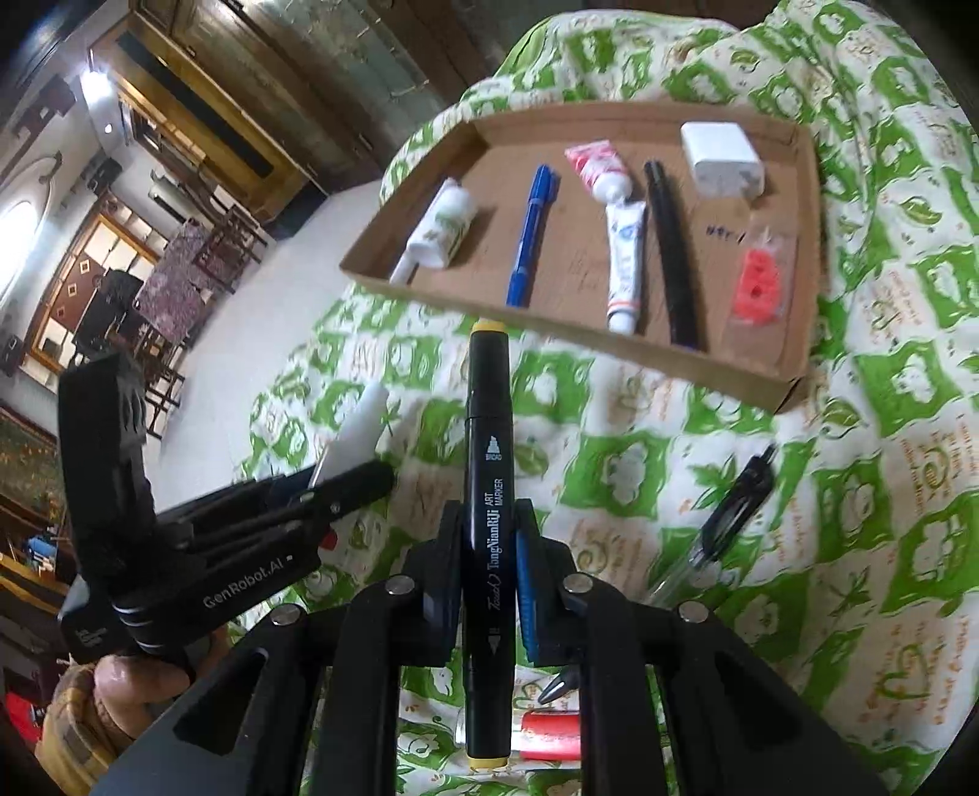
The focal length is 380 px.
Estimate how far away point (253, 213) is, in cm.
212.2
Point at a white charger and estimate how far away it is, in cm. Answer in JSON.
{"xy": [725, 164], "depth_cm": 15.2}
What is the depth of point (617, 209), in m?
0.197
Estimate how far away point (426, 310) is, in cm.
24.9
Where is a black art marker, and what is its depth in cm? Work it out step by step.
Position in the image: (487, 551)
Edges: (464, 544), (514, 544)
Size in pixels = 514 - 464 = 50 px
Physical size ≈ 1.4 cm
Depth = focal length * physical size / size in pixels = 380 * 1.4 / 50 = 10.6 cm
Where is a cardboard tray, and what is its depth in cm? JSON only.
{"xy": [494, 156], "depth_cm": 29.7}
